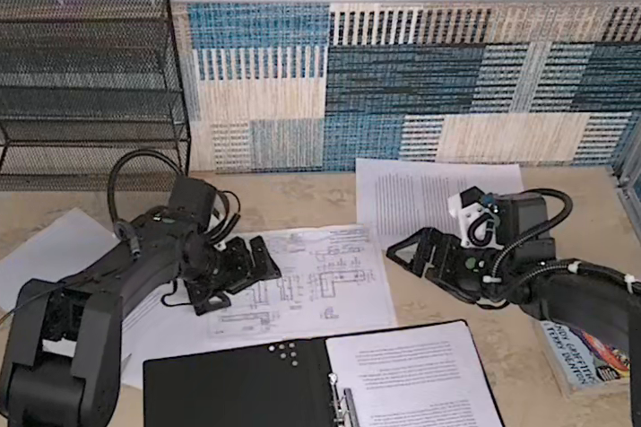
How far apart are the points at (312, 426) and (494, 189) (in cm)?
40.9
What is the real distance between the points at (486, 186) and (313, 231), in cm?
33.1
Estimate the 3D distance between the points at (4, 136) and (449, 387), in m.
0.835
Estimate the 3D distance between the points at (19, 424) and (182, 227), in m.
0.291
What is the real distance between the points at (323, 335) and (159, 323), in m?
0.252
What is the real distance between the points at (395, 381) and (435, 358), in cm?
6.9
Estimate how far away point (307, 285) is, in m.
1.079
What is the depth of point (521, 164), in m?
1.260
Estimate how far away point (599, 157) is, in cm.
126.1
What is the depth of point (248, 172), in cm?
126.6
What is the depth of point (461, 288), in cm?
91.8
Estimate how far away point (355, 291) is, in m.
1.073
